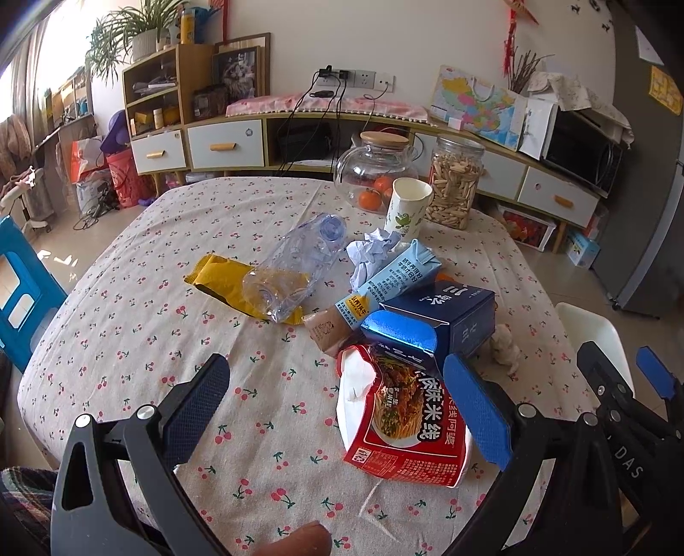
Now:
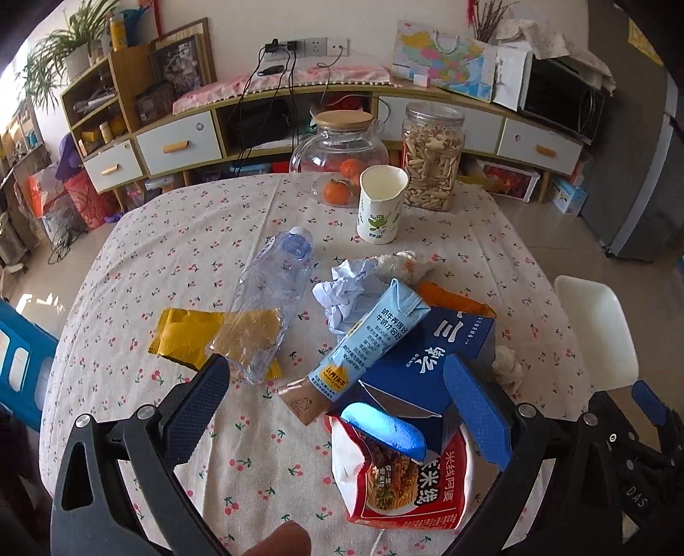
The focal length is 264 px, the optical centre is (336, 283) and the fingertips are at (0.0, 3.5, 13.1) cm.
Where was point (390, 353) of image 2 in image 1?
[406, 294]
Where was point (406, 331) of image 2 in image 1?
[421, 277]
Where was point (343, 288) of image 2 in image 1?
[372, 248]
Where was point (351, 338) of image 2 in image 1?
[375, 277]
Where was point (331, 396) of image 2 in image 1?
[351, 323]
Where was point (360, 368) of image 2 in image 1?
[380, 300]
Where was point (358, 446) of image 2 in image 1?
[371, 365]
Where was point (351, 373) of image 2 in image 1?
[372, 303]
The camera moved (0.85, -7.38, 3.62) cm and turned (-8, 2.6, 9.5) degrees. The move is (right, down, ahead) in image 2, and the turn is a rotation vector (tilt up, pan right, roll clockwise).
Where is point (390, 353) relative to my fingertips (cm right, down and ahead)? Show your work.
Same point in image 1: (406, 294)
Lens distortion: small
Corrected for the turn = (406, 294) rotated by (8, -2.6, -9.5) degrees = (392, 247)
Disparity in y = 247 - 353 = -106 px
Pixels from centre = 247 - 283 = -36 px
Depth = (focal length * move down - pixels from centre * move ahead) / disparity = (264 * (-7.38) - (-36) * 3.62) / (-106) = (-1948.32 - (-130.32)) / (-106) = -1818 / (-106) = 17.2 cm
Right of the camera ~ 3.6 cm
Down from the camera ~ 4.8 cm
Offset = (right, down, depth) - fingertips = (3.6, 4.8, 17.2) - (0.0, 3.5, 13.1) = (3.6, 1.3, 4.1) cm
Between the fingers? no
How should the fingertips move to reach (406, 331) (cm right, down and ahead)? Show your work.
Same point in image 1: (421, 277)
Lens distortion: small
Corrected for the turn = (421, 277) rotated by (8, -2.6, -9.5) degrees = (404, 227)
Disparity in y = 227 - 331 = -104 px
Pixels from centre = 227 - 283 = -56 px
Depth = (focal length * move down - pixels from centre * move ahead) / disparity = (264 * (-7.38) - (-56) * 3.62) / (-104) = (-1948.32 - (-202.72)) / (-104) = -1745.6 / (-104) = 16.8 cm
Right of the camera ~ 4.6 cm
Down from the camera ~ 3.2 cm
Offset = (right, down, depth) - fingertips = (4.6, 3.2, 16.8) - (0.0, 3.5, 13.1) = (4.6, -0.3, 3.7) cm
Between the fingers? no
